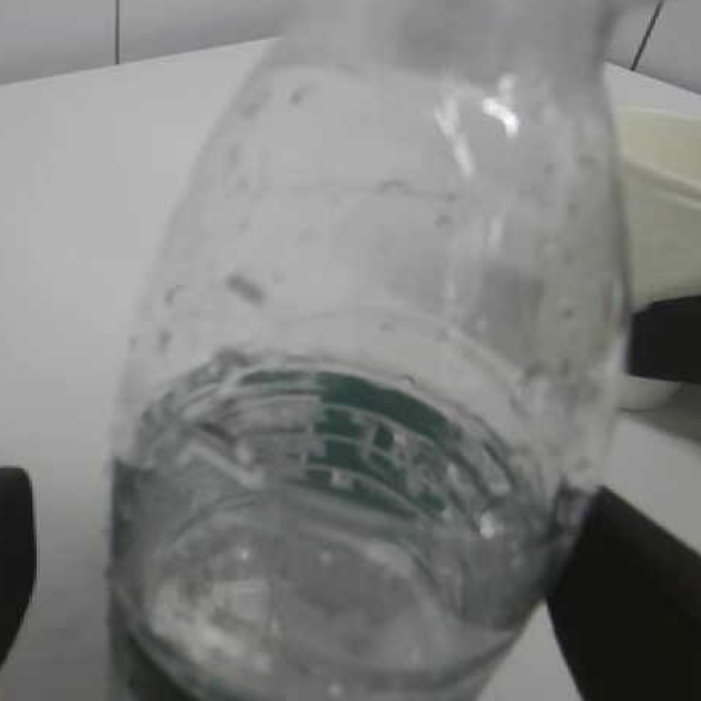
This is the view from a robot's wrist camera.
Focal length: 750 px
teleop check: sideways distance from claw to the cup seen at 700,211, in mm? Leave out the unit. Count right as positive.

+119

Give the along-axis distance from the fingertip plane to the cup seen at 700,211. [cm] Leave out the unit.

11.9

